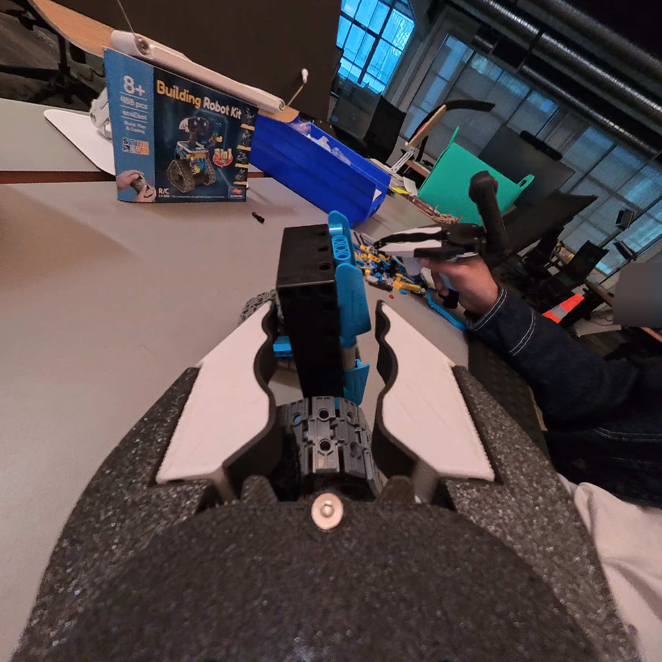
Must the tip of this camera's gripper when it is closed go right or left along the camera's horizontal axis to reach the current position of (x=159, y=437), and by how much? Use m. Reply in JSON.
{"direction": "left", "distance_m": 0.043}

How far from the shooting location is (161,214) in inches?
12.74

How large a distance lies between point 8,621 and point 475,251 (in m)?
0.508

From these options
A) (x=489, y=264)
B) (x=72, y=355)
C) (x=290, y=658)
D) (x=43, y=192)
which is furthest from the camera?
(x=489, y=264)

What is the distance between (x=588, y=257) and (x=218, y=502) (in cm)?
414.0

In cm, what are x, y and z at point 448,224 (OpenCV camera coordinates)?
(19.8, -17.9, 46.8)

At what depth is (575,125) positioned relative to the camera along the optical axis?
4962mm

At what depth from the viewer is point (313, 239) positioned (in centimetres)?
13.1

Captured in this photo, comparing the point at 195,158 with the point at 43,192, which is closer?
the point at 43,192

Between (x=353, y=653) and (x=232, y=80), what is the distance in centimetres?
45.9

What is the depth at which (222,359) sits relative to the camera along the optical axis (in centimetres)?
9.4

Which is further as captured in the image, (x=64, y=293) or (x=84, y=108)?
(x=84, y=108)

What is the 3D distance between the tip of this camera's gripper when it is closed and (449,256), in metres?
0.336

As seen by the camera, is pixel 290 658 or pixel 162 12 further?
pixel 162 12

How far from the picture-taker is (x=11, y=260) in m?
0.202

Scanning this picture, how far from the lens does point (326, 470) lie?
0.367 ft

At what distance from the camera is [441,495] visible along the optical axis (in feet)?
0.206

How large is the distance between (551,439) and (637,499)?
0.359 feet

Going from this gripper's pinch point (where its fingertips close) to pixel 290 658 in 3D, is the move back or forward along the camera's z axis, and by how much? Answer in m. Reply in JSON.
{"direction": "back", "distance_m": 0.116}

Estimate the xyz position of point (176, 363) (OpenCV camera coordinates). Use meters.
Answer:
(-0.115, 0.024, 0.207)

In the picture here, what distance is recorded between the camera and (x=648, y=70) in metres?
3.470

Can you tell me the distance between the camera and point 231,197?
0.422 m

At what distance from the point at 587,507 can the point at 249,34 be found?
0.697m

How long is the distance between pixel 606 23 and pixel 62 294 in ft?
19.992

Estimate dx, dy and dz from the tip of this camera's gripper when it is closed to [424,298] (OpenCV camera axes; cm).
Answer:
(17.5, -4.6, 36.5)

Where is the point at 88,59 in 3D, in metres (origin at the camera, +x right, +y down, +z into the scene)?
(-1.753, -1.960, 2.007)

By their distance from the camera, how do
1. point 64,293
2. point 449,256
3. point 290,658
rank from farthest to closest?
1. point 449,256
2. point 64,293
3. point 290,658
